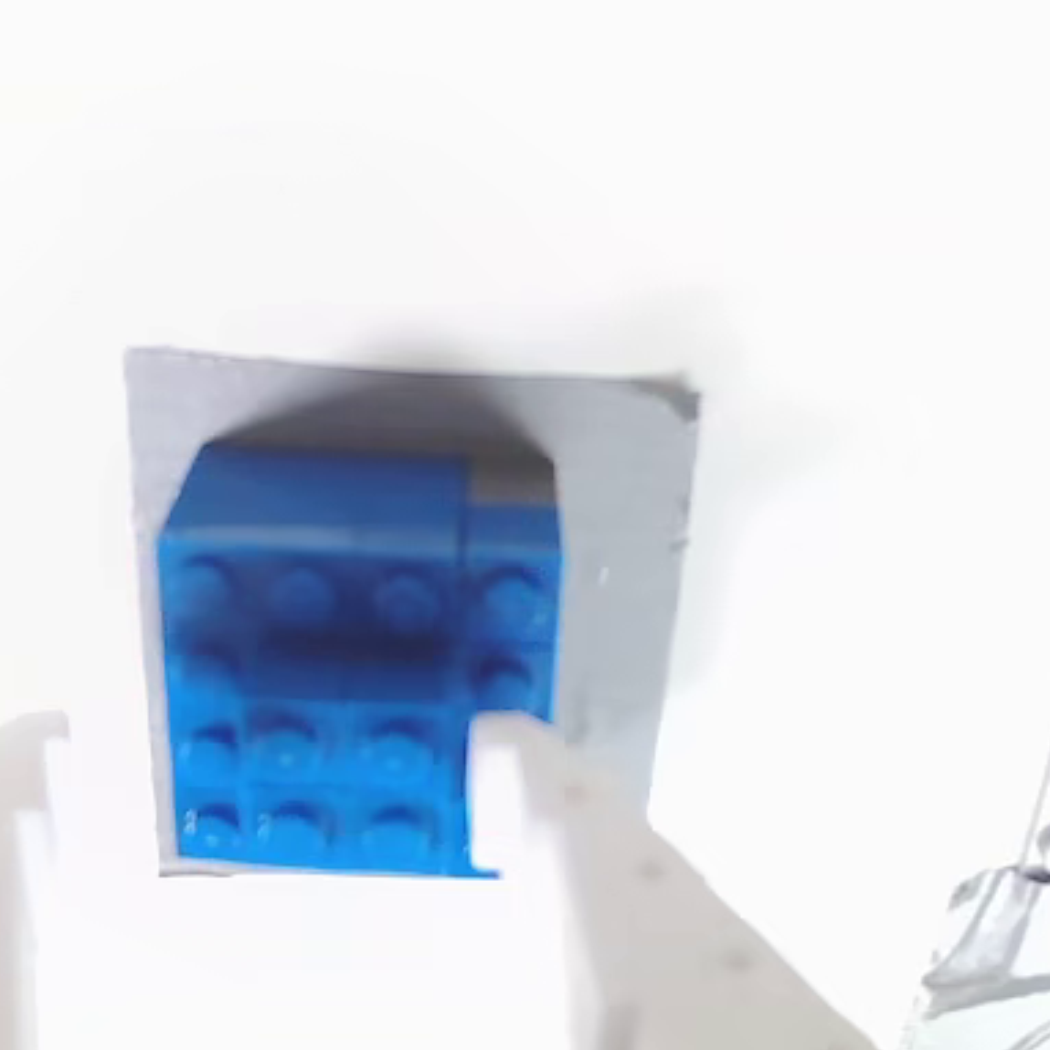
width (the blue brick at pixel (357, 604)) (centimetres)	3.5
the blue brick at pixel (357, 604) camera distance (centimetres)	13.0
